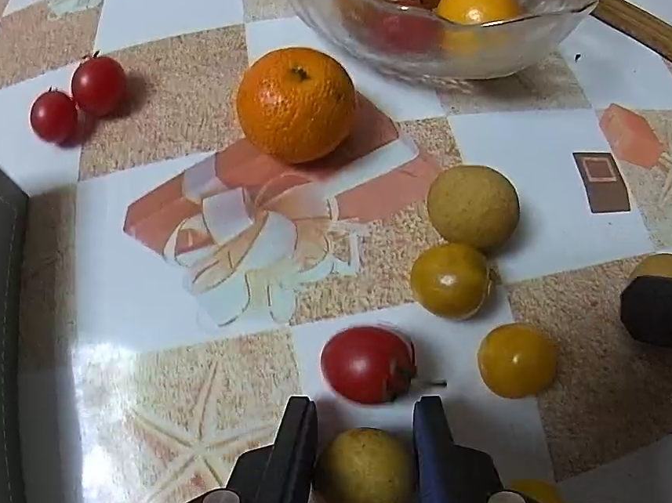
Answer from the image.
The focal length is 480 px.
- Measured horizontally, which is nearer the left border of the photo: the brown-green round fruit at (471,202) or the red cherry tomato at (96,85)?
A: the brown-green round fruit B: the red cherry tomato
- B
- If a cloth were dragged sideways across the view toward the left, which would be the final one it met, the mandarin at (292,99) or the brown-green round fruit at (471,202)?
A: the brown-green round fruit B: the mandarin
- B
- Turned upside down by a half turn, would the image show the red cherry tomato at (96,85) in its right half?
A: yes B: no
- A
